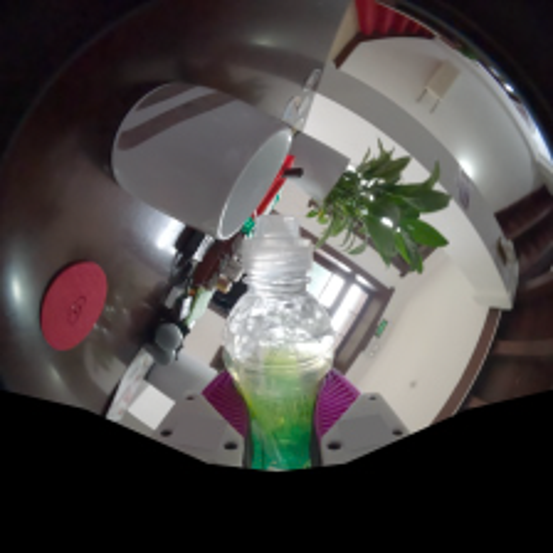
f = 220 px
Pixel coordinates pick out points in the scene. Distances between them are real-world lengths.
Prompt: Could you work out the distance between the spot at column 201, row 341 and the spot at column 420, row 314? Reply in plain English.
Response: My estimate is 11.8 ft.

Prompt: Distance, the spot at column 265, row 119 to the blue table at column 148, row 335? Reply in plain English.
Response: I can't answer that: there isn't a blue table in the photo.

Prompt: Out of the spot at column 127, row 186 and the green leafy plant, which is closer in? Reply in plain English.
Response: The closer one is the spot at column 127, row 186.

